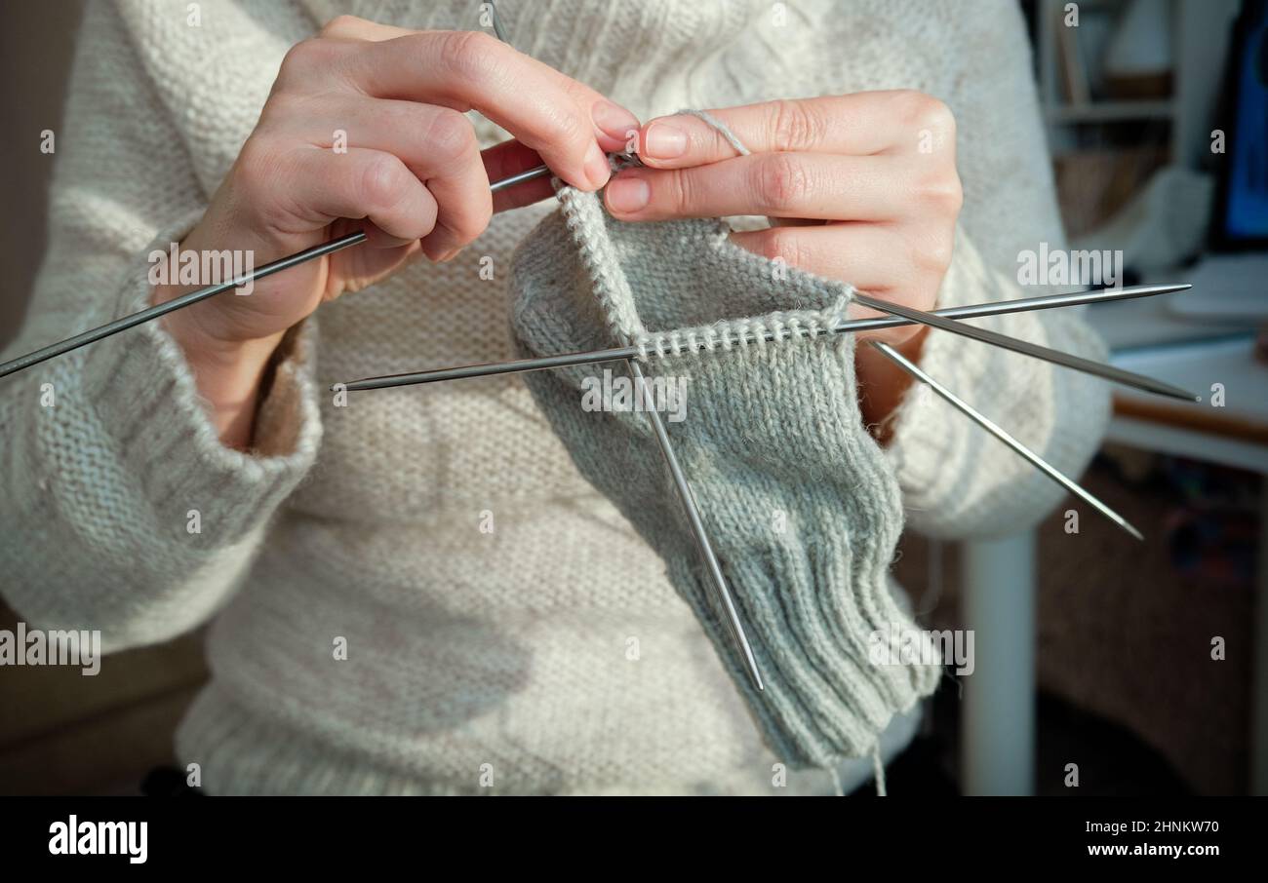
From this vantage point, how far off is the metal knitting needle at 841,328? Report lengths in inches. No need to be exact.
14in

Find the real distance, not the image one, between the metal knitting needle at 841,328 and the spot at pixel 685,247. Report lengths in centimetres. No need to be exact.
6cm

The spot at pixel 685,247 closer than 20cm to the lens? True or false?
False

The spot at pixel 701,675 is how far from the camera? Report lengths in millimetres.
480mm

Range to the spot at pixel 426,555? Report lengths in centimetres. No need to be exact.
47cm

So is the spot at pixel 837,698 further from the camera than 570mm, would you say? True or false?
False

